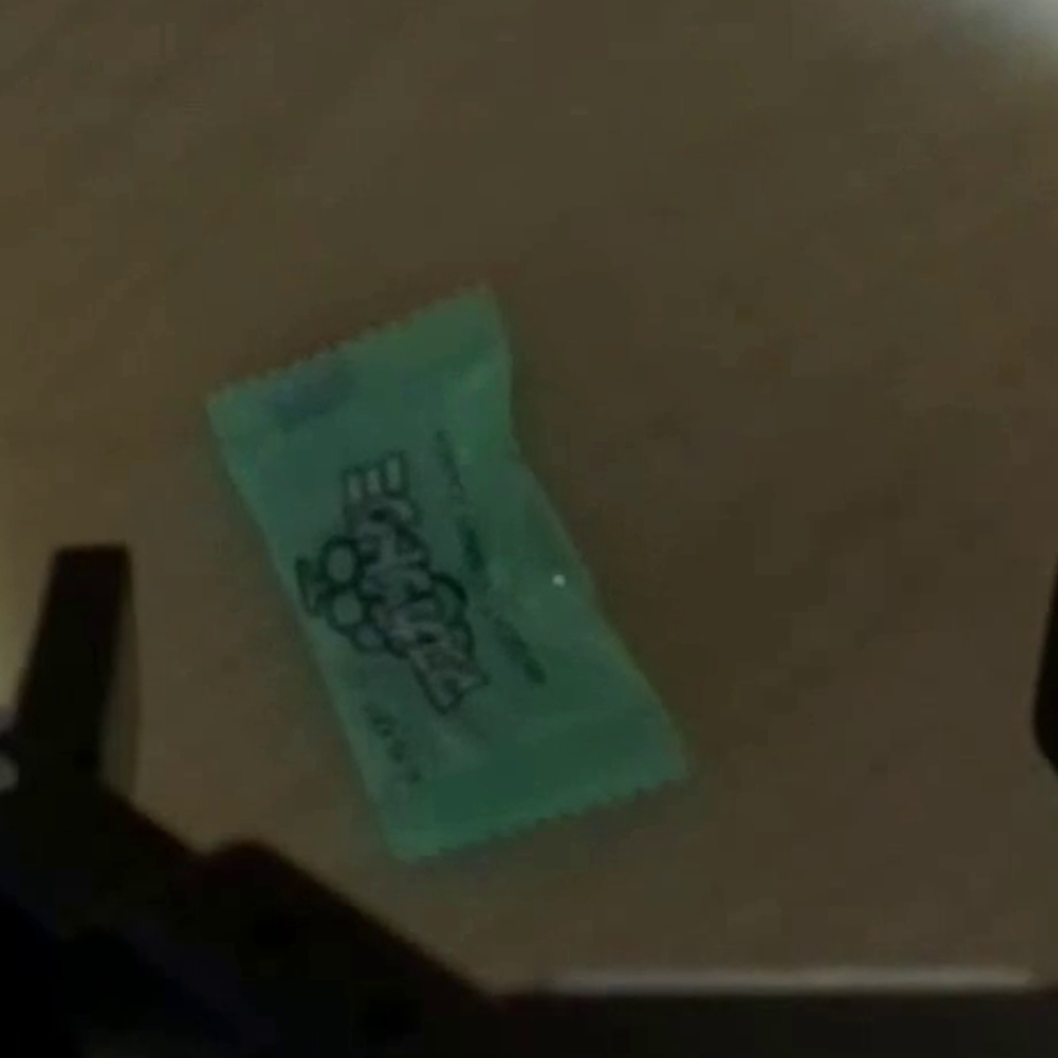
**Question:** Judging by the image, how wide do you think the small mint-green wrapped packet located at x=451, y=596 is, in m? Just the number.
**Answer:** 0.033

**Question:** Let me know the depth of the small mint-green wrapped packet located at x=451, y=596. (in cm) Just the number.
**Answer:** 19.2

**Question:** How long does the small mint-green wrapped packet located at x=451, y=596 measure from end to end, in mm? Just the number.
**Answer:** 59

